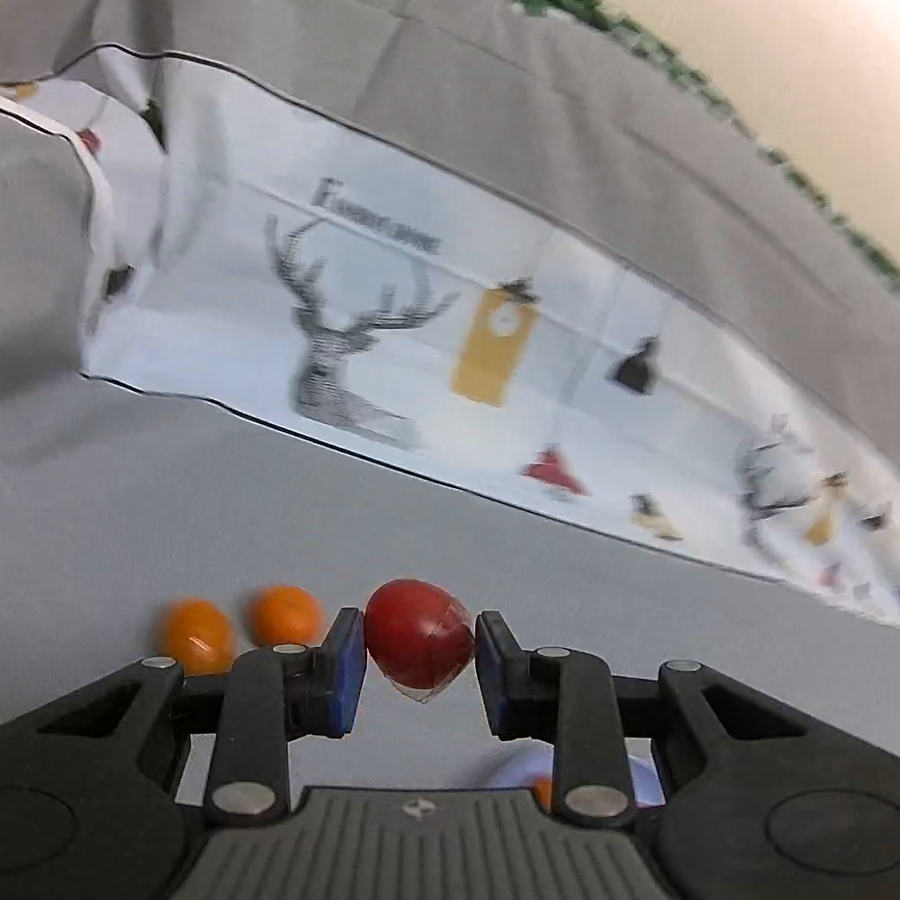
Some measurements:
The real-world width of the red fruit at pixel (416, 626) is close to 3.0 centimeters.
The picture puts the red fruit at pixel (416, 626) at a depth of 14.3 centimeters.
